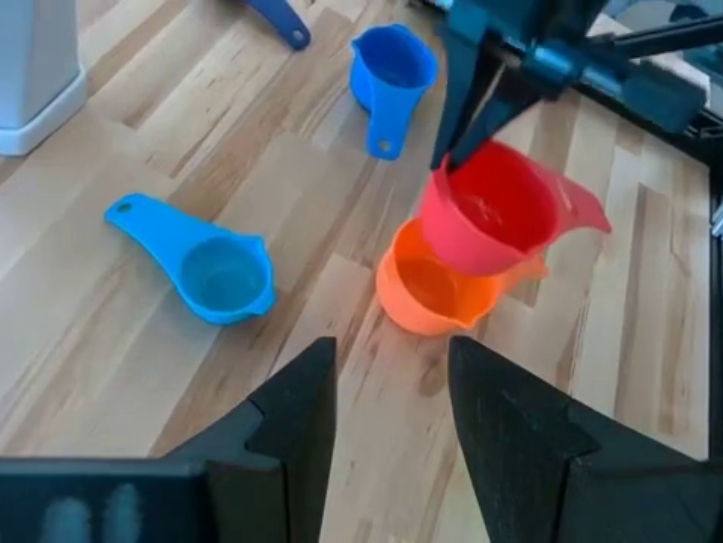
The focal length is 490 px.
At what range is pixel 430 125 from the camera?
479 mm

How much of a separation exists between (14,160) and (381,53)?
1.015ft

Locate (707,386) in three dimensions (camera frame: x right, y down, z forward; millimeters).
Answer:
(317, 106, 446)

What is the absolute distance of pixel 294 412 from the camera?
7.0 cm

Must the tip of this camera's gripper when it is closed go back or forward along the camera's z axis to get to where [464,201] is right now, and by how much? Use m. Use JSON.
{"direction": "forward", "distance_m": 0.200}

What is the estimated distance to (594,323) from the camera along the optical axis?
1.430 feet

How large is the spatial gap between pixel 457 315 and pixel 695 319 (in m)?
0.270

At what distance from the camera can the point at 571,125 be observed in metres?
0.549

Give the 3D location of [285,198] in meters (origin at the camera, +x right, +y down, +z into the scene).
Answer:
(-0.061, -0.059, 0.393)

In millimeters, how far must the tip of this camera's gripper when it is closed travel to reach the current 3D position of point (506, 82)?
195

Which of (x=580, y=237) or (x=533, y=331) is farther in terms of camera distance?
(x=580, y=237)

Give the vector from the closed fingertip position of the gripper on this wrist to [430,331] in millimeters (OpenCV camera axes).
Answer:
(42, 24, 254)

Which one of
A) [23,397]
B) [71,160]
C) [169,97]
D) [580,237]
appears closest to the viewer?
[23,397]

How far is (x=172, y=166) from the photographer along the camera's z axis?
14.70 inches

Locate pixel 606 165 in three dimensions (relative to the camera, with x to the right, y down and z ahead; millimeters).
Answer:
(269, -116, 537)

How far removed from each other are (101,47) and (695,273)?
60.3 centimetres

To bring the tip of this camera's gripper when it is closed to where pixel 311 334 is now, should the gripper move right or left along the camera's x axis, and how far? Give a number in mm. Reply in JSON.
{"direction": "left", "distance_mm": 45}

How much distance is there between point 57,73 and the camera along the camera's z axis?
0.324 meters

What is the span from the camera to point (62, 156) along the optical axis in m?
0.349

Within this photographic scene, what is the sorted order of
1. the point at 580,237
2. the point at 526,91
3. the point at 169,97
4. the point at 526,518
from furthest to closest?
the point at 580,237
the point at 169,97
the point at 526,91
the point at 526,518

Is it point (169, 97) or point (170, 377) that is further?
point (169, 97)

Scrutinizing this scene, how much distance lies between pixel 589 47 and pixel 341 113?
9.90 inches

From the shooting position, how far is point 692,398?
1.426ft

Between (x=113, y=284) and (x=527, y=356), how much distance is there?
1.042 ft

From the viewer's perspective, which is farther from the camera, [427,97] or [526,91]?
[427,97]

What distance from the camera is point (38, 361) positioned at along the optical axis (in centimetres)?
29.0

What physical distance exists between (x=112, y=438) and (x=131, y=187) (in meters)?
0.177
